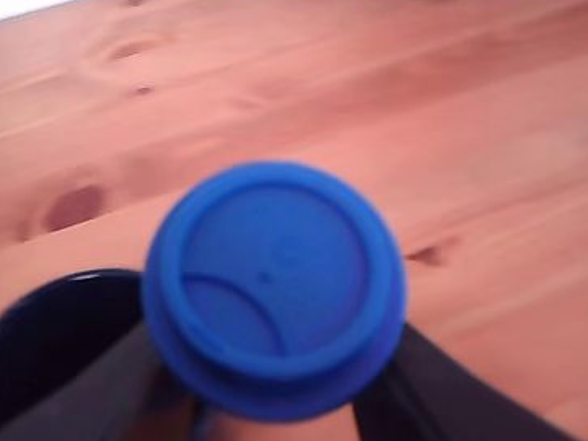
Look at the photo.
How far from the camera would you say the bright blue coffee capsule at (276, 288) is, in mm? About 96 millimetres from the camera.
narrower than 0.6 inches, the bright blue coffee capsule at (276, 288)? No.
